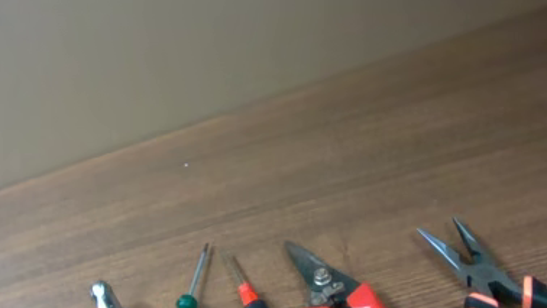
Q1. Estimate depth: the surface at x=366, y=249.
A1. roughly 0.351 m

Q2. Estimate depth: the surface at x=484, y=195.
A2. roughly 0.369 m

Q3. Estimate depth: the surface at x=235, y=107.
A3. roughly 0.626 m

